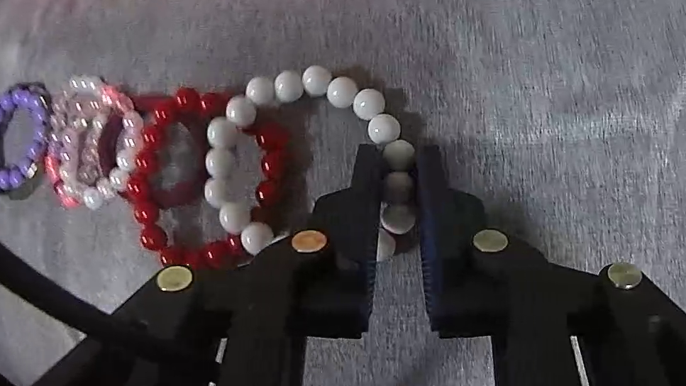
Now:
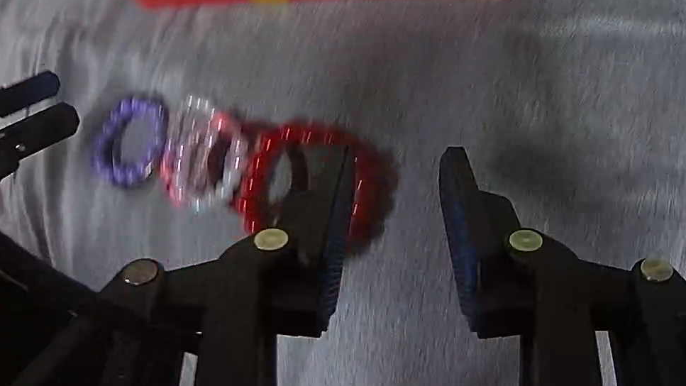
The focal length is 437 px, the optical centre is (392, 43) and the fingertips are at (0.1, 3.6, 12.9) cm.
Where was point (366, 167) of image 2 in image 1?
[267, 133]
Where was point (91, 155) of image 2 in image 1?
out of view
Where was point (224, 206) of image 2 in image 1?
[119, 198]
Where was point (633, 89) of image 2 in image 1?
[570, 12]
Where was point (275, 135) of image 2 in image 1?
[170, 108]
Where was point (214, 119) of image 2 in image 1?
[102, 99]
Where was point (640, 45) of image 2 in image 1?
out of view
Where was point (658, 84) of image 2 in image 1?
[594, 6]
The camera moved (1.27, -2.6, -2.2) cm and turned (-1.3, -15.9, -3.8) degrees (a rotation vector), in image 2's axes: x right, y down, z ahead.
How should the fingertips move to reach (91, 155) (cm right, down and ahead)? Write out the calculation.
Same point in image 1: out of view, so can't triangulate
Estimated depth ≈ 24.1 cm
Right of the camera ≈ -20.6 cm
Down from the camera ≈ 7.7 cm
From the fingertips = (right, down, depth) - fingertips = (-20.6, 7.7, 24.1) - (0.1, 3.6, 12.9) = (-20.7, 4.1, 11.2) cm
Would the fingertips close on that exact spot? no
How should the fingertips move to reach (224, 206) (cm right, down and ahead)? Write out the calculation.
Same point in image 1: (119, 198)
Lens distortion: significant, but it mostly cancels in the depth
Without the rotation = (119, 198) rotated by (1.3, 15.9, 3.8) degrees = (259, 157)
Disparity in y = 157 - 206 = -49 px
Pixels from centre = 157 - 43 = 114 px
Depth = (focal length × move down - pixels from centre × move ahead) / disparity = (437 × (-2.6) - 114 × (-2.2)) / (-49) = (-1136.2 - (-250.8)) / (-49) = -885.4 / (-49) = 18.1 cm
Right of the camera ≈ -7.7 cm
Down from the camera ≈ 7.5 cm
From the fingertips = (right, down, depth) - fingertips = (-7.7, 7.5, 18.1) - (0.1, 3.6, 12.9) = (-7.8, 3.9, 5.2) cm
Would the fingertips close on that exact spot? no
